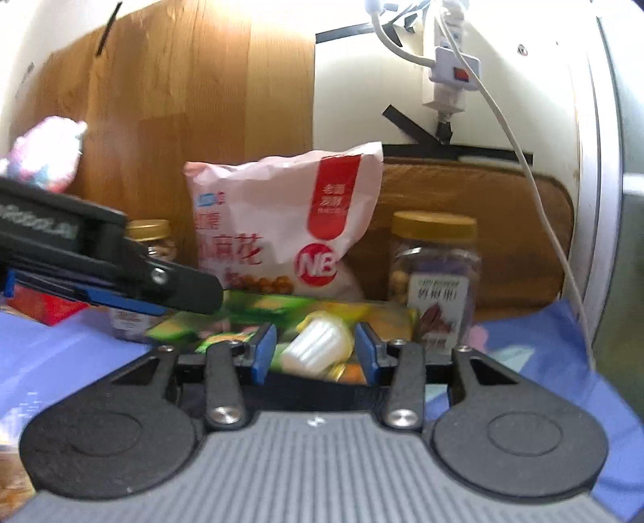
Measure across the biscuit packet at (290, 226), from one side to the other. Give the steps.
Real span ≈ 14.5 cm
Opposite edges: (283, 157), (297, 295)
Span in pixels = √((297 - 283)² + (295 - 157)²) = 139 px
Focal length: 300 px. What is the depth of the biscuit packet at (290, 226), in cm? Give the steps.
Depth = focal length · real span / span in pixels = 300 · 14.5 / 139 = 31.3 cm
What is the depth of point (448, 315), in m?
0.259
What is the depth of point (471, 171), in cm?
31.5
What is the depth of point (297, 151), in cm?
35.2
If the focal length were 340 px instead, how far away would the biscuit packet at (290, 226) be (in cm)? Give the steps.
Depth = focal length · real span / span in pixels = 340 · 14.5 / 139 = 35.5 cm
